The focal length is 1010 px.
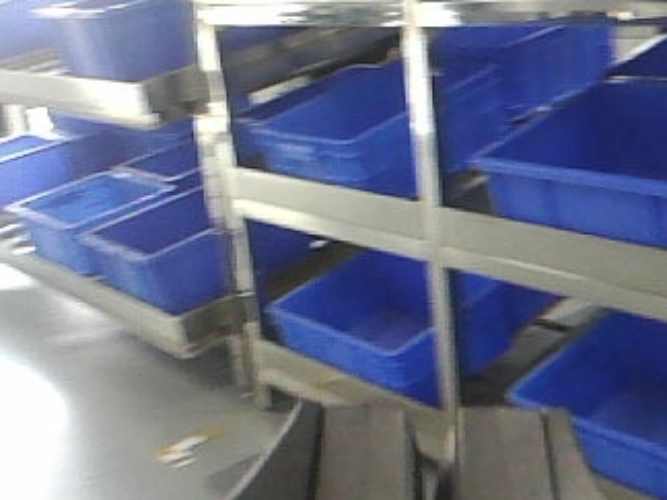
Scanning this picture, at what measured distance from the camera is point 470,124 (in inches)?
76.66

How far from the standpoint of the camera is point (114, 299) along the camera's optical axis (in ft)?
8.429

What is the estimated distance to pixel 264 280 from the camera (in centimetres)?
236.0

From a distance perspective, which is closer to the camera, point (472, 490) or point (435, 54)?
point (472, 490)

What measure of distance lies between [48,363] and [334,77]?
110.7 cm

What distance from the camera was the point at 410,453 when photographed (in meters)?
0.100

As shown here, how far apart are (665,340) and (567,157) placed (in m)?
0.386

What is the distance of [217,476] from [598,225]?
39.18 inches

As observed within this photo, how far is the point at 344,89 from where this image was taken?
2129 millimetres

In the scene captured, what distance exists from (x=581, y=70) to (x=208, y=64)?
2.554 feet

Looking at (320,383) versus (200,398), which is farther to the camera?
(200,398)

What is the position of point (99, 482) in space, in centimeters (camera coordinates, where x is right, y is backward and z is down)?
(-46.5, -208.6, 46.7)

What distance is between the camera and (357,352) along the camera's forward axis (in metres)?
1.984

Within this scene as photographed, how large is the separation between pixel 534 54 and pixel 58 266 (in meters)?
1.470

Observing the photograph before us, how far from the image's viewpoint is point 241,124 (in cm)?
213.8

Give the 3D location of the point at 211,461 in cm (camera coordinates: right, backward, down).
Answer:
(-25.0, -212.3, 43.7)

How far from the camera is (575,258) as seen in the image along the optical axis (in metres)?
1.497

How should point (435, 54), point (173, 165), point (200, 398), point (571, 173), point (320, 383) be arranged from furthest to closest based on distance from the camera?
point (173, 165) > point (200, 398) > point (320, 383) > point (435, 54) > point (571, 173)

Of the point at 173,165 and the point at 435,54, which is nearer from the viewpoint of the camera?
the point at 435,54

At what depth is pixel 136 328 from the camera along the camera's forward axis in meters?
2.517

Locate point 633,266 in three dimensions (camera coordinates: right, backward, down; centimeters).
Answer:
(42.3, -141.5, 2.3)

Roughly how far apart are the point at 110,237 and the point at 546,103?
3.718ft

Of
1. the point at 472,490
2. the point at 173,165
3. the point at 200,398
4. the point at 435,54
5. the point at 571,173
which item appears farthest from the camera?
the point at 173,165
